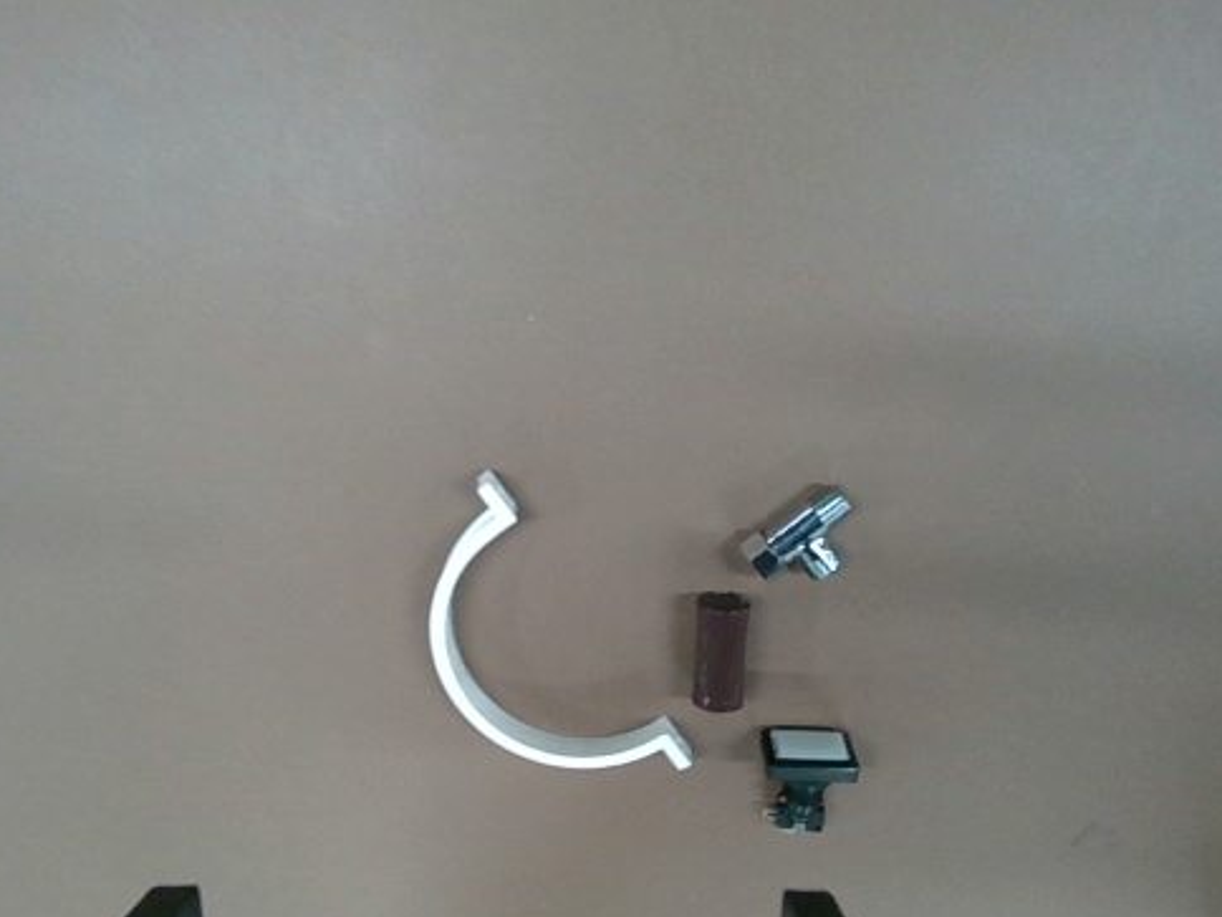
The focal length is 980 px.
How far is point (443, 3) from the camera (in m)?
0.46
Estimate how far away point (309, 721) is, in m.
0.59
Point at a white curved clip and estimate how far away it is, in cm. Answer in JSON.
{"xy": [655, 738], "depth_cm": 55.3}
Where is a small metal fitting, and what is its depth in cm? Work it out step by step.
Position in the image: (801, 544)
Opposite edges: (787, 514), (829, 574)
Size in pixels = sqrt((829 - 787)^2 + (574 - 514)^2) = 73 px
Physical size: about 4.0 cm
Depth = focal length * physical size / size in pixels = 980 * 4.0 / 73 = 53.7 cm
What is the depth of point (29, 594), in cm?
57.0
